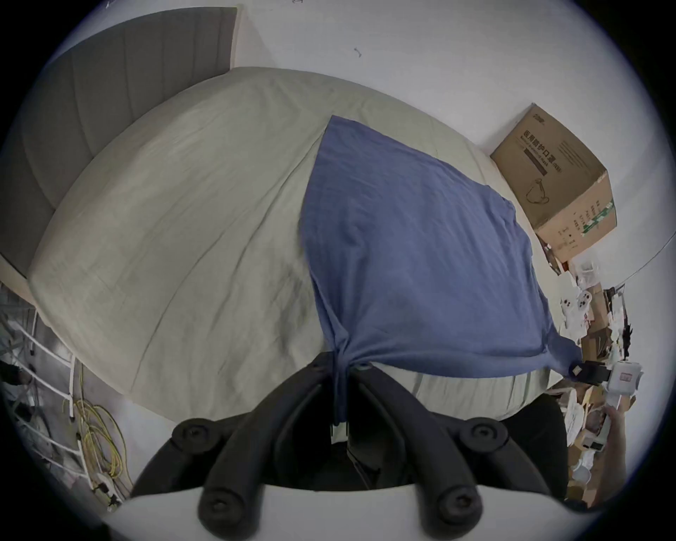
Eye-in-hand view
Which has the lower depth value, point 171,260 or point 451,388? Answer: point 171,260
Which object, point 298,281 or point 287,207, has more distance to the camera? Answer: point 287,207
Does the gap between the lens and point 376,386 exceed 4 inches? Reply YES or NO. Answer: NO
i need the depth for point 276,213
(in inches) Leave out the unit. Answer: 8.7
